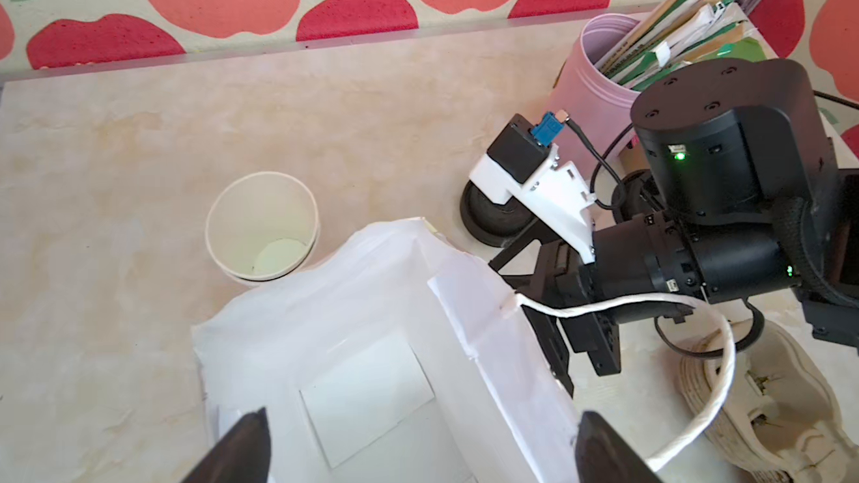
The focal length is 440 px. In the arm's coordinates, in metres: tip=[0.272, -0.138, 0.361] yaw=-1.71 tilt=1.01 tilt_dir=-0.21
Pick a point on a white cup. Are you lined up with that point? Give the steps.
White cup: pixel (264, 213)
Where the gripper would land, going straight down: (380, 452)
Offset right in the image: about -0.121 m
Offset up in the image: about 0.183 m
Image right, in the arm's axes = (cos(yaw), sin(yaw)) = (cos(-1.71), sin(-1.71)) = (-0.139, -0.990)
Image up, in the arm's axes = (-sin(yaw), cos(yaw)) = (0.990, -0.139)
Move = offset right * image right + offset up * image up = -0.121 * (-0.139, -0.990) + 0.183 * (0.990, -0.139) = (0.198, 0.094) m
New position = tip + move = (0.272, -0.138) + (0.198, 0.094) = (0.470, -0.044) m
Distance to move = sqrt(0.198^2 + 0.094^2) = 0.219 m
Lined up (within 0.02 m)? 0.219 >= 0.02, so no
